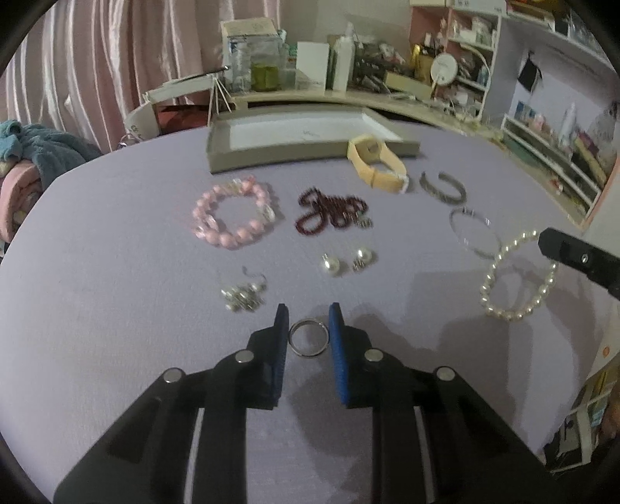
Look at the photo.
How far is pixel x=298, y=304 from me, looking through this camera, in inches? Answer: Roughly 6.0in from the viewpoint.
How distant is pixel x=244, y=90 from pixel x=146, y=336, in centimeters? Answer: My estimate is 76.5cm.
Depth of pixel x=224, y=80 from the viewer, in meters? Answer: I'd estimate 0.564m.
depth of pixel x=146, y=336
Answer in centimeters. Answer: About 12.7cm.
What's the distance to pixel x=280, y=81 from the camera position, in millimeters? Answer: The depth is 650mm.
